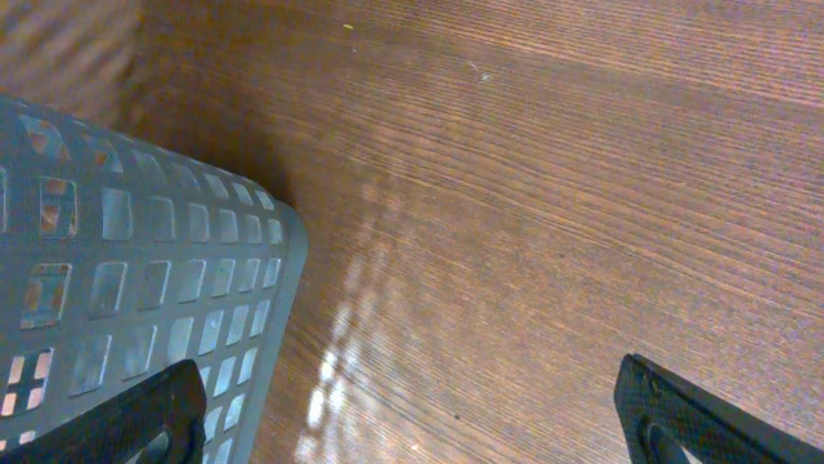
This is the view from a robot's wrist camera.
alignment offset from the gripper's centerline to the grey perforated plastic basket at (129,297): left: 131 millimeters / down: 39 millimeters
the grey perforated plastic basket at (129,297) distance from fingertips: 162 millimeters
